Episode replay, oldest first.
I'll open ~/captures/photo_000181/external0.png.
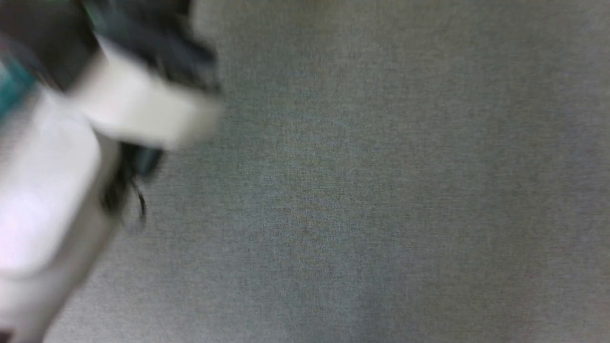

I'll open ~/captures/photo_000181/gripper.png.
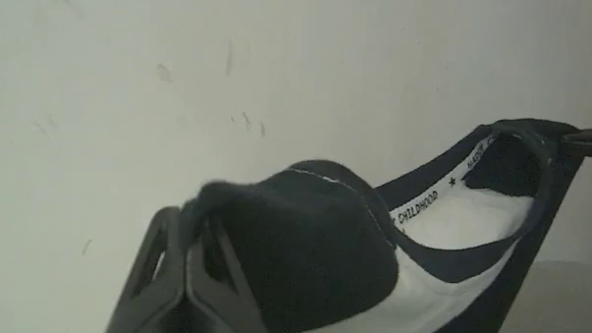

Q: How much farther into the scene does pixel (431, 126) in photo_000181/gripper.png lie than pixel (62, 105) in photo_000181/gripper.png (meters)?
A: Around 0.289m
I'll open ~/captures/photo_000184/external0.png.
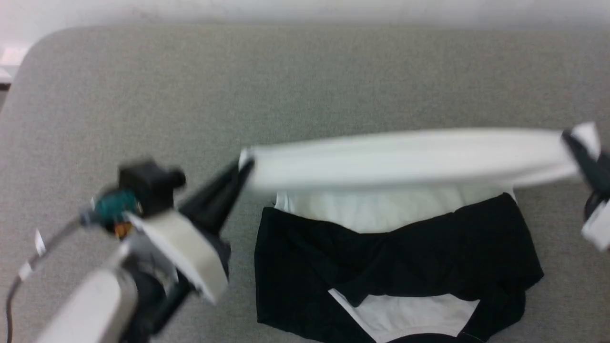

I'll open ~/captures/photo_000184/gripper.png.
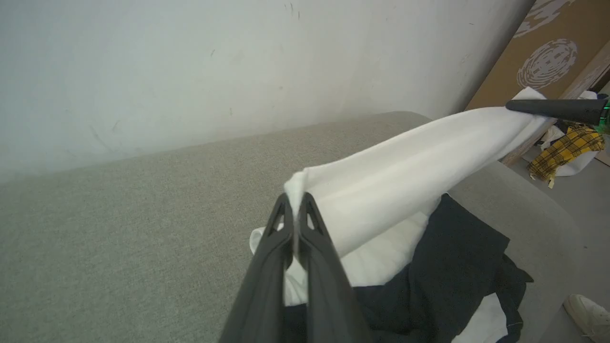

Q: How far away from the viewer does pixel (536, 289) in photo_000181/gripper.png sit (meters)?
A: Around 0.574m
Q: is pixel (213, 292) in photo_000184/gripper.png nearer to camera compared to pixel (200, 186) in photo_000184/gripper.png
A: Yes
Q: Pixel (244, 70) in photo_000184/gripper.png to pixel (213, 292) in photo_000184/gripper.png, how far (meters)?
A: Around 0.423m
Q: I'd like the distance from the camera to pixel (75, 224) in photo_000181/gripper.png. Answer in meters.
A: Around 0.361m
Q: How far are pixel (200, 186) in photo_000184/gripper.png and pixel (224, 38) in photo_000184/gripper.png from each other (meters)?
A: Around 0.289m
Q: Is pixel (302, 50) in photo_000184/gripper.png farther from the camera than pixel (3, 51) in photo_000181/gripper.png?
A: Yes
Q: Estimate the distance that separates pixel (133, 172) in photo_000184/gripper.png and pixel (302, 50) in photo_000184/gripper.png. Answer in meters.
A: Around 0.411m
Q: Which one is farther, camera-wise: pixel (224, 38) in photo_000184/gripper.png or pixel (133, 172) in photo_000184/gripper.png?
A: Pixel (224, 38) in photo_000184/gripper.png
